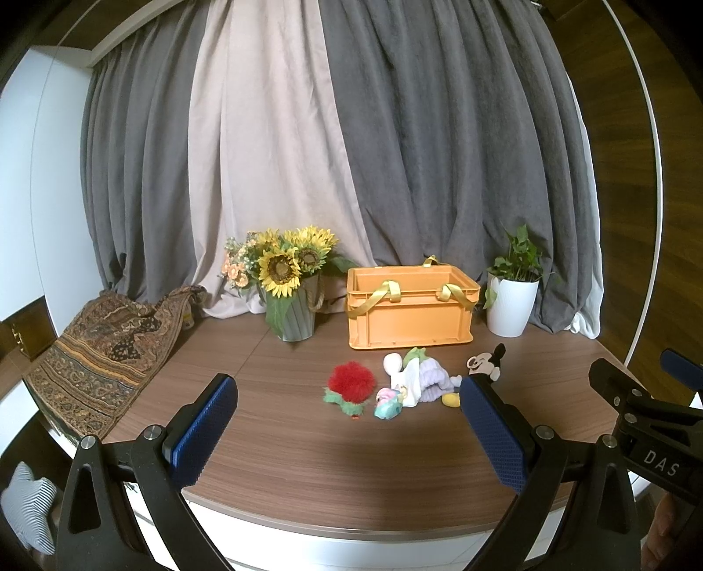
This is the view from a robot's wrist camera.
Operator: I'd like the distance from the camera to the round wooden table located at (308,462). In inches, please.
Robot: Its depth is about 13.1 in.
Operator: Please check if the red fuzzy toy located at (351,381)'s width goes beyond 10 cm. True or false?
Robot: False
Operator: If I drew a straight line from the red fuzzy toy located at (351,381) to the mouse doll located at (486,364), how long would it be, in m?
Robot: ~0.244 m
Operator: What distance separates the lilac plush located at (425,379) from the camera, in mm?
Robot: It's 420 mm away.
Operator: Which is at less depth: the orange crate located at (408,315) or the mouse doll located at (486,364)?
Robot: The mouse doll sits closer.
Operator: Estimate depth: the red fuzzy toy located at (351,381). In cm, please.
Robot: It's roughly 42.0 cm from the lens.
